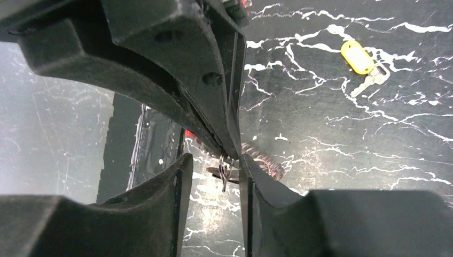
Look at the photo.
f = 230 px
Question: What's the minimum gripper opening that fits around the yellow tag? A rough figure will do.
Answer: 24 millimeters

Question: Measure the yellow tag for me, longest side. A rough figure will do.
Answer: 48 millimeters

